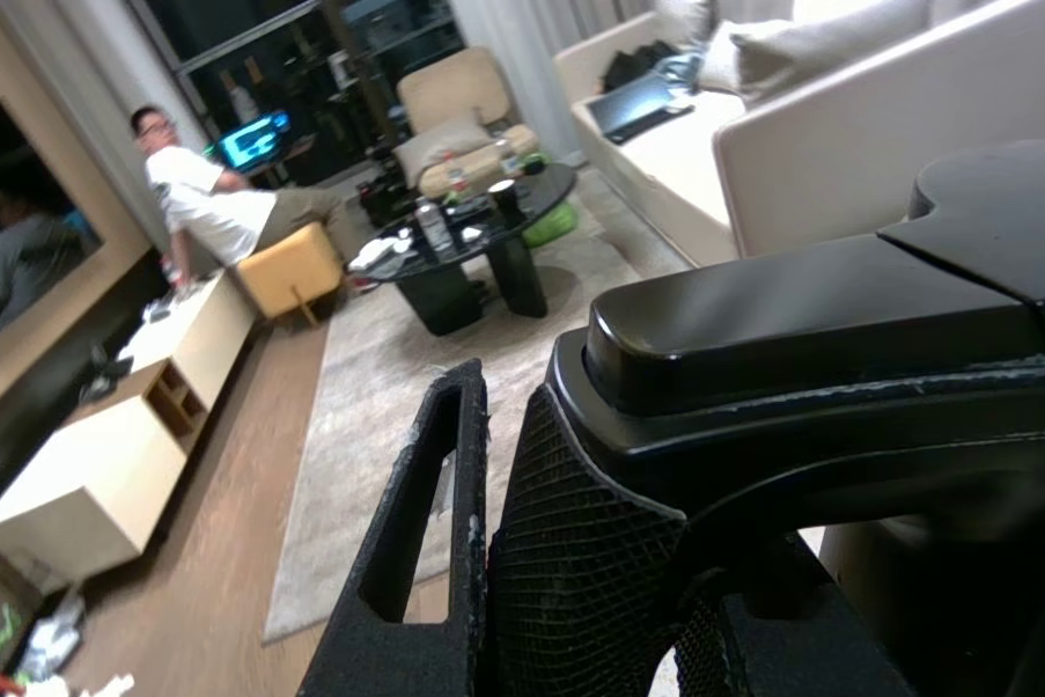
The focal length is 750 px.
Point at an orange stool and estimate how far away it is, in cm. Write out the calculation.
Position in the image: (287, 268)
Endpoints: (256, 305), (341, 257)
Apparent span = √((341 - 256)² + (305 - 257)²) = 98 px
Physical span ≈ 46.2 cm
Depth = focal length × physical span / apparent span = 750 × 46.2 / 98 = 353.6 cm
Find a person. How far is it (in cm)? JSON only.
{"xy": [200, 202], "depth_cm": 340.8}
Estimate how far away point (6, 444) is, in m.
2.55
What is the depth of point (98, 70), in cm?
355.2
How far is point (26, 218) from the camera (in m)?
2.94
